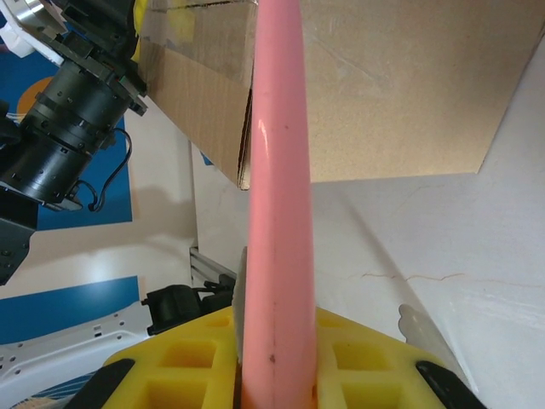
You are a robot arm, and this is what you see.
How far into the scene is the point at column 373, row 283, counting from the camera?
In camera coordinates, the point at column 373, row 283 has a depth of 29.6 centimetres.
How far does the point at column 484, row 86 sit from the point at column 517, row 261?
The distance from the point at column 517, row 261 to the point at column 484, row 86 is 10.3 centimetres.
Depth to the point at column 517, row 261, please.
From the viewpoint of this photo, the point at column 517, row 261 is 19.4 centimetres away.
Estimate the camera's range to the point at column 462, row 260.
The estimated depth of the point at column 462, row 260 from the camera is 22.3 centimetres.
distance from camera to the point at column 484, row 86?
The distance between the lens and the point at column 484, row 86 is 16.6 centimetres.
